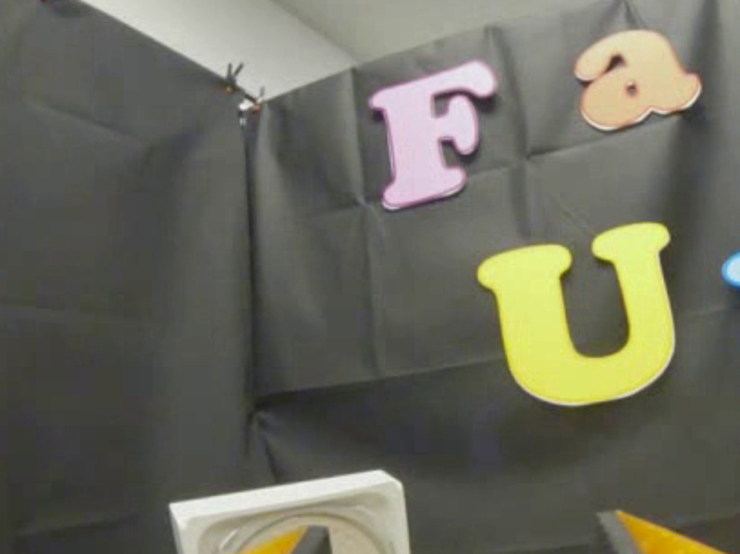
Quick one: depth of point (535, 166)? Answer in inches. 43.2
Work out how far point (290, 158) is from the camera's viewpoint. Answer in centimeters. 144.4
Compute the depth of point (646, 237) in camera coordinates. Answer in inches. 36.8
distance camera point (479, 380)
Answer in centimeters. 102.8
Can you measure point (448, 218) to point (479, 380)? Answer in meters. 0.378
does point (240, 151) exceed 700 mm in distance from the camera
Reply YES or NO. YES
